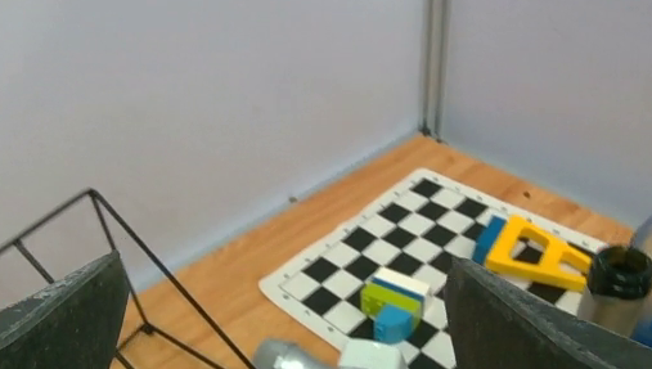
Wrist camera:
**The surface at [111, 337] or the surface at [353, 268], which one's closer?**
the surface at [111, 337]

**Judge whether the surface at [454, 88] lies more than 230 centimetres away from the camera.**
nope

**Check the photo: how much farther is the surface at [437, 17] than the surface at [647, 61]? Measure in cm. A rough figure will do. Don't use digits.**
eighteen centimetres

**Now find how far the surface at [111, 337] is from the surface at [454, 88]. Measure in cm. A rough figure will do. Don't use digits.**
eighty-eight centimetres

